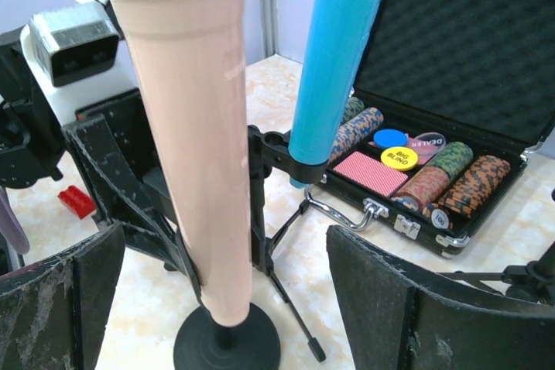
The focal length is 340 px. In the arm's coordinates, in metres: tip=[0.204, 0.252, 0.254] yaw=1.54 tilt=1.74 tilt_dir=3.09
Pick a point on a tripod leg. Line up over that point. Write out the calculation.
Tripod leg: at (314, 346)
Where the gripper would land: (236, 294)
Gap right in the image ≈ 0.060 m
Gap up in the image ≈ 0.050 m, after correcting for the viewing angle (in raw pixels, the point is below the landing spot)
Image right, in the arm's axes = (cos(yaw), sin(yaw)) = (cos(1.54), sin(1.54)) = (0.031, 1.000)
Image up, in the arm's axes = (-sin(yaw), cos(yaw)) = (-1.000, 0.031)
Move = gap right × image right + gap up × image up = 0.060 × (0.031, 1.000) + 0.050 × (-1.000, 0.031) = (-0.048, 0.062) m
Target = tip + move = (0.204, 0.252) + (-0.048, 0.062) = (0.156, 0.314) m
Length of the move = √((-0.048)² + 0.062²) = 0.078 m
Lined up to begin with (within 0.02 m)? 0.078 ≥ 0.02, so no
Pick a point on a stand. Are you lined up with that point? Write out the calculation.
Stand: at (533, 279)
Where the gripper would land: (236, 294)
Gap right in the image ≈ 0.254 m
Gap up in the image ≈ 0.071 m
Image right, in the arm's axes = (cos(yaw), sin(yaw)) = (cos(1.54), sin(1.54)) = (0.031, 1.000)
Image up, in the arm's axes = (-sin(yaw), cos(yaw)) = (-1.000, 0.031)
Move = gap right × image right + gap up × image up = 0.254 × (0.031, 1.000) + 0.071 × (-1.000, 0.031) = (-0.063, 0.256) m
Target = tip + move = (0.204, 0.252) + (-0.063, 0.256) = (0.141, 0.508) m
Length of the move = √((-0.063)² + 0.256²) = 0.264 m
Lined up (within 0.02 m)? 0.264 ≥ 0.02, so no
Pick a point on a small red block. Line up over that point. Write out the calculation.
Small red block: at (77, 201)
Where the gripper would land: (236, 294)
Gap right in the image ≈ -0.264 m
Gap up in the image ≈ 0.287 m
Image right, in the arm's axes = (cos(yaw), sin(yaw)) = (cos(1.54), sin(1.54)) = (0.031, 1.000)
Image up, in the arm's axes = (-sin(yaw), cos(yaw)) = (-1.000, 0.031)
Move = gap right × image right + gap up × image up = -0.264 × (0.031, 1.000) + 0.287 × (-1.000, 0.031) = (-0.295, -0.255) m
Target = tip + move = (0.204, 0.252) + (-0.295, -0.255) = (-0.091, -0.003) m
Length of the move = √((-0.295)² + (-0.255)²) = 0.390 m
Lined up to begin with (within 0.02 m)? 0.390 ≥ 0.02, so no
